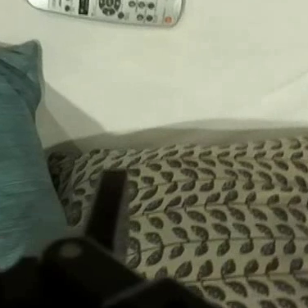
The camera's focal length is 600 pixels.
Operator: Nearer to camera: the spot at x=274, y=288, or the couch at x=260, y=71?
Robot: The spot at x=274, y=288
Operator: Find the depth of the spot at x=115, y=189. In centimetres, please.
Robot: 14.4cm
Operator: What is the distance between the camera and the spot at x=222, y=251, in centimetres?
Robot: 55.6cm
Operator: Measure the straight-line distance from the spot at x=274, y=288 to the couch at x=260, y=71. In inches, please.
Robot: 11.1in
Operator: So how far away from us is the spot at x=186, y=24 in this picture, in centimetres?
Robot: 67.1cm
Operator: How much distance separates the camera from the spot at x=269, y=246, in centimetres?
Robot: 56.3cm
